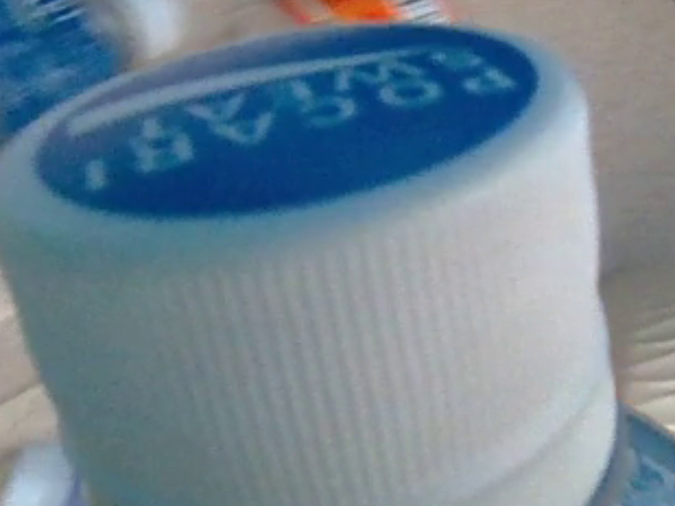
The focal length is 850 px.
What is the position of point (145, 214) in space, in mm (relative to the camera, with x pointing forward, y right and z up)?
(52, -11, 2)

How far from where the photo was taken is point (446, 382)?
52 mm

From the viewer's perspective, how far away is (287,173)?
0.05 meters

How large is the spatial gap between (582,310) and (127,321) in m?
0.03

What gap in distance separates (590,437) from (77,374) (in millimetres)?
35

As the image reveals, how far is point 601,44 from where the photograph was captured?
55.7 centimetres

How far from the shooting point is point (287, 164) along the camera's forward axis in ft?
0.18

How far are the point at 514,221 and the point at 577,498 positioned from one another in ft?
0.07

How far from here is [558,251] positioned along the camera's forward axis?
0.180 ft

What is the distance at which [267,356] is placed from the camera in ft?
0.16

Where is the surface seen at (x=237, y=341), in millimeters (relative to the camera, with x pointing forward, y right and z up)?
(49, -6, -5)

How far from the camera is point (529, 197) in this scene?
52mm

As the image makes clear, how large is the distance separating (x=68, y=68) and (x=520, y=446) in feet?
0.82

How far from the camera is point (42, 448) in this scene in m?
0.28

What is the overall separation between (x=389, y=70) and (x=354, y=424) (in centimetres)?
3.0

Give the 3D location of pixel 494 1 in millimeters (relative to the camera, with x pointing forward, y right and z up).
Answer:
(503, 95, 151)

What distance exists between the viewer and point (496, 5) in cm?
50.4
